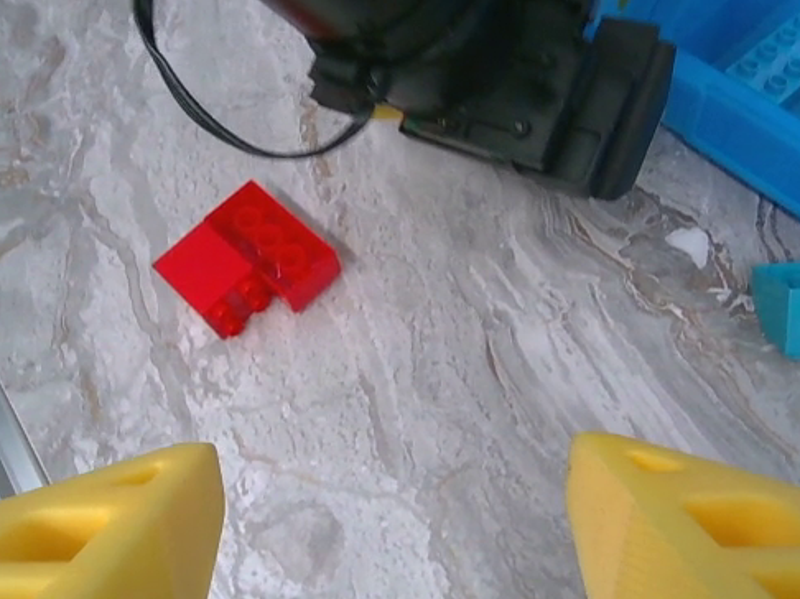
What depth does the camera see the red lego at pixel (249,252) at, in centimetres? Estimated at 30.1 centimetres.
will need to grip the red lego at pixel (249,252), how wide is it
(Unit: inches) The red lego at pixel (249,252): about 2.5 inches.
